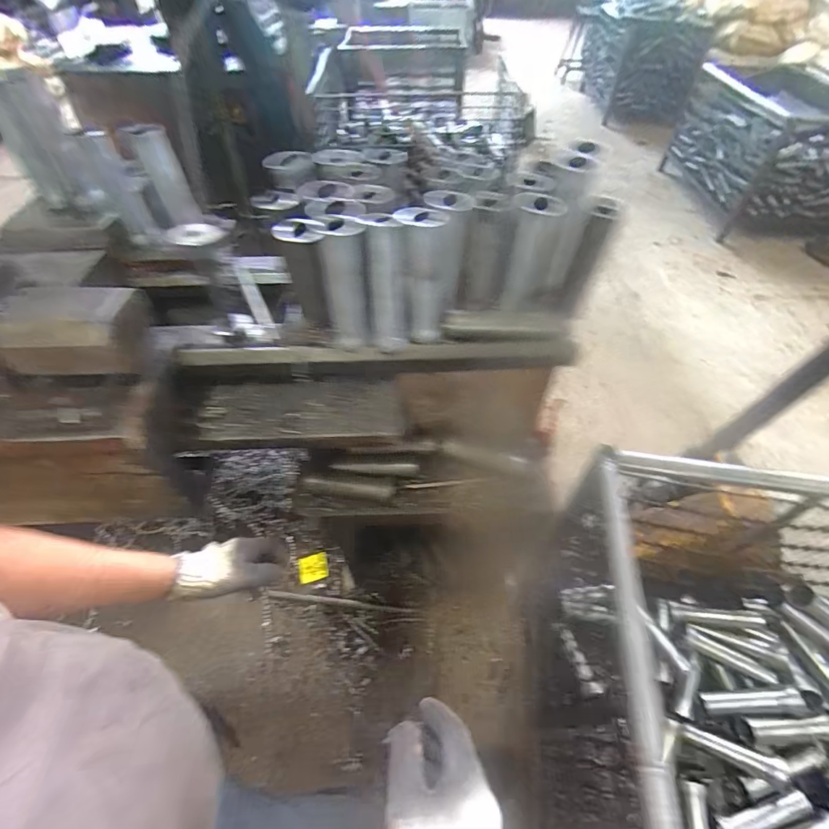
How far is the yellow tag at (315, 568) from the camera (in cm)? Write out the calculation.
Edge pixels: (314, 553), (314, 583)
True size ≈ 9.9 cm
Apparent size = 583 - 553 = 30 px
Focal length ≈ 410 px
Distance = focal length · true size / apparent size = 410 · 9.9 / 30 = 135.3 cm
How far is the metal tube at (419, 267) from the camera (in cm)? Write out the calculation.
Edge pixels: (418, 206), (437, 340)
True size ≈ 19.7 cm
Apparent size = √((437 - 418)² + (340 - 206)²) = 135 px
Distance = focal length · true size / apparent size = 410 · 19.7 / 135 = 59.8 cm
